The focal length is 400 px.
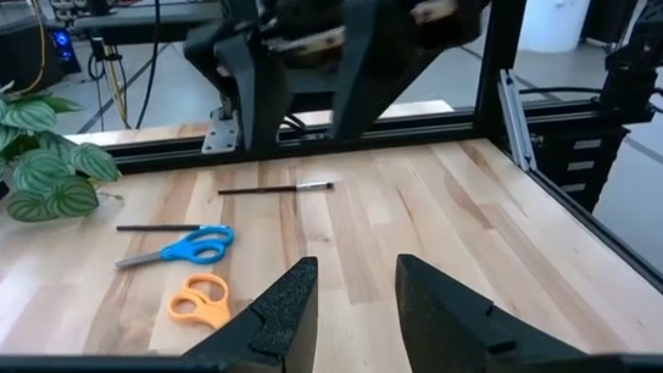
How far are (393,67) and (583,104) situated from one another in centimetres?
60.0

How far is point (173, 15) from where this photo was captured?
93.4 cm

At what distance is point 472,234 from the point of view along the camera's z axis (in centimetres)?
43.1

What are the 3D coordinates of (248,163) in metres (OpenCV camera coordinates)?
(-0.125, -0.033, 0.590)

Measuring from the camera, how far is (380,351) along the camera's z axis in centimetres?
31.0

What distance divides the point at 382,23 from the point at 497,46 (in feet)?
1.398

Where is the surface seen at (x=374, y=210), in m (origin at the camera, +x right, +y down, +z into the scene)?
(0.052, 0.029, 0.476)

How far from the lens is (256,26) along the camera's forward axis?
261 millimetres

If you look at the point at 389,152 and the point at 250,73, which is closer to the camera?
the point at 250,73

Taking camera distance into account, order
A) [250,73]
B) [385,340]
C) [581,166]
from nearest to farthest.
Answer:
1. [250,73]
2. [385,340]
3. [581,166]

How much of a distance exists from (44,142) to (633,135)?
9.632 ft

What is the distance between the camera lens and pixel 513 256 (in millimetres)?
398

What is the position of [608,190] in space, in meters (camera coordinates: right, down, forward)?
(1.358, 0.023, 1.955)

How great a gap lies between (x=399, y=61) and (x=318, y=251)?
9.45 inches

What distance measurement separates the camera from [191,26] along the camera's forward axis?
93.1 cm

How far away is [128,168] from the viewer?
0.576 metres

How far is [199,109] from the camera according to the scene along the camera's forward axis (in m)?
3.080

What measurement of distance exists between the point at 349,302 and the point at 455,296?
289 millimetres

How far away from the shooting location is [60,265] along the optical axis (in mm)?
410

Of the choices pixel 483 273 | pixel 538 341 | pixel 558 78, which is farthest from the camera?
pixel 558 78

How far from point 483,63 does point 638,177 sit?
1.976m

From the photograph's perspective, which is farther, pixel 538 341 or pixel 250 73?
pixel 250 73

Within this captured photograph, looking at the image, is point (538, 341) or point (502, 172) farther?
point (502, 172)
